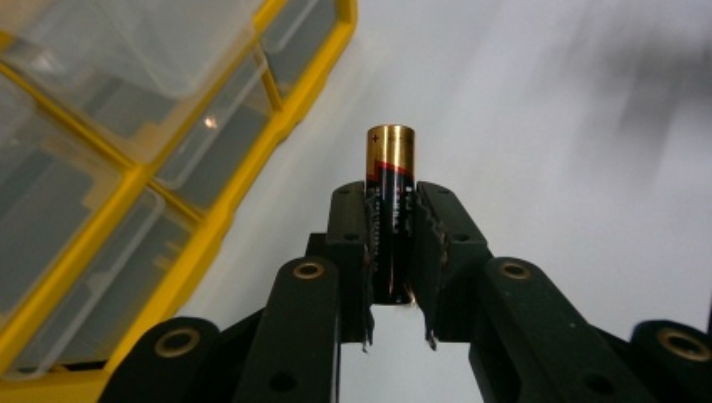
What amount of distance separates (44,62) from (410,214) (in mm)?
150

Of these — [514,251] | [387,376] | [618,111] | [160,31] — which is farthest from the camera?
[618,111]

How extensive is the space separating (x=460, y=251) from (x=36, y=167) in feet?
0.595

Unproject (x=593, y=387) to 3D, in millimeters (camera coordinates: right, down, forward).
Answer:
(30, 23, 45)

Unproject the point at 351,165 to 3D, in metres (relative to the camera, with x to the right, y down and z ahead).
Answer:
(-0.004, -0.033, 0.333)

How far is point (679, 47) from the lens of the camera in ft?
1.219

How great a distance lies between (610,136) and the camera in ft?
1.103

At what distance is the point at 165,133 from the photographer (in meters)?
0.205

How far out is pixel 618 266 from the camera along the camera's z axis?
11.50 inches

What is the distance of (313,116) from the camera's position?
0.355 meters

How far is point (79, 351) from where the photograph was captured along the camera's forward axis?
0.223 metres

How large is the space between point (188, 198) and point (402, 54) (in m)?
0.257

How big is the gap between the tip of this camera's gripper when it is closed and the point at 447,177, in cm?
22.6

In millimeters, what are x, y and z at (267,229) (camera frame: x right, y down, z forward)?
(-75, 23, 312)

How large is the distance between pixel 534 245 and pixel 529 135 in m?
0.107

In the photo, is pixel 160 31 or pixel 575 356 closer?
pixel 575 356

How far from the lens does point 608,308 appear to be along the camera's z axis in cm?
28.1

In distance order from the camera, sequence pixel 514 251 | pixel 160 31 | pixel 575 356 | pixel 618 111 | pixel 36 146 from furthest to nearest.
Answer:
pixel 618 111 → pixel 514 251 → pixel 160 31 → pixel 36 146 → pixel 575 356

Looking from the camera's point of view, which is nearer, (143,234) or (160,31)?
(160,31)

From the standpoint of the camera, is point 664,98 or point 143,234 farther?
point 664,98

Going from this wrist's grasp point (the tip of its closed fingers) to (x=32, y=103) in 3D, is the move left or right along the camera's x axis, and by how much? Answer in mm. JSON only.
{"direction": "left", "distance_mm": 132}

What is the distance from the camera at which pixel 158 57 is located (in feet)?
0.601

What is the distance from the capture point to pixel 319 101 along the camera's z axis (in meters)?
0.361

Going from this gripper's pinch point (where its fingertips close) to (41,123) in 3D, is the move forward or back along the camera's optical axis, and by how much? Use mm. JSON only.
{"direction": "forward", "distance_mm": 37}

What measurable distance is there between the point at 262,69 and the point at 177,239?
13.9 cm

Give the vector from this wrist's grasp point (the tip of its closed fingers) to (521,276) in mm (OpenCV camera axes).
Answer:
(20, 6, -48)

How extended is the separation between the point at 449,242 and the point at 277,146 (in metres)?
0.293
